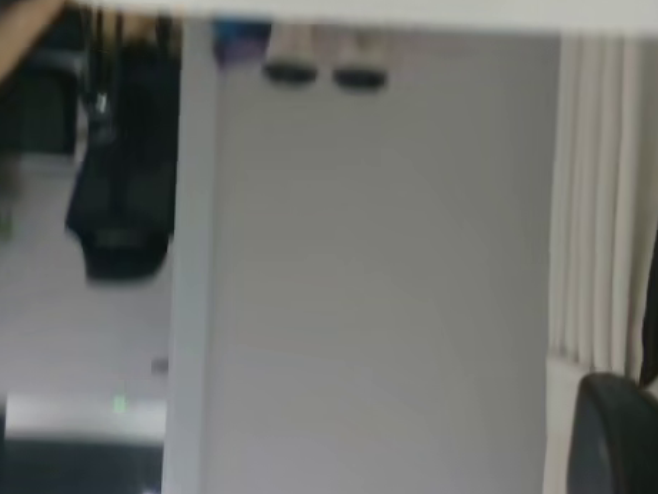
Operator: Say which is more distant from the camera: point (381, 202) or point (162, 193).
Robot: point (162, 193)
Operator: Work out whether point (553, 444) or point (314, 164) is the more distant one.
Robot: point (314, 164)
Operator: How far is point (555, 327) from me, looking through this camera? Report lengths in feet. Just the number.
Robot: 3.8
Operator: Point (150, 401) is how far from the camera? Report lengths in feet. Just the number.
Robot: 14.4
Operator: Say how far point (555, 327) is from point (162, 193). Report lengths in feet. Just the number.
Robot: 6.6
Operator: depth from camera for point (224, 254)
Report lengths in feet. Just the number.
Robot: 4.6
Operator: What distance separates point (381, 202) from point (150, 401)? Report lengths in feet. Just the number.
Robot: 10.7
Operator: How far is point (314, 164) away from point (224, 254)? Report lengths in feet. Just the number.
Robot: 0.7
